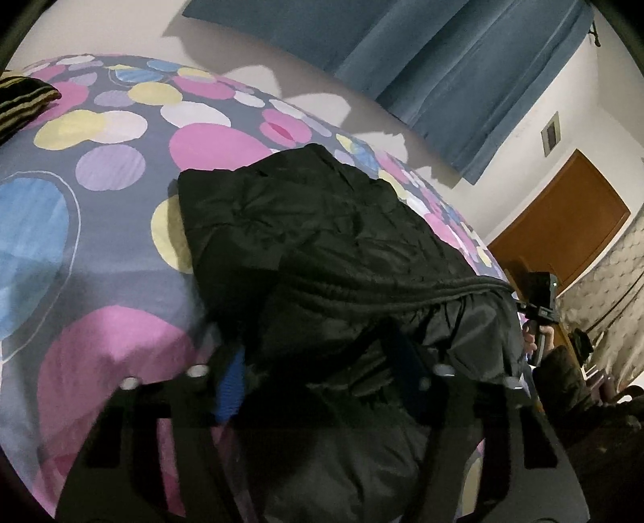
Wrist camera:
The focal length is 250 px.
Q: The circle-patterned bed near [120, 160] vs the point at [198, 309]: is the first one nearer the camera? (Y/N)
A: N
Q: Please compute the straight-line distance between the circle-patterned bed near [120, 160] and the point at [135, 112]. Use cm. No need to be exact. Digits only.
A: 13
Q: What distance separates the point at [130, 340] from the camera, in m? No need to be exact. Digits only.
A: 0.10
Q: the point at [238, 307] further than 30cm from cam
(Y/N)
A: N
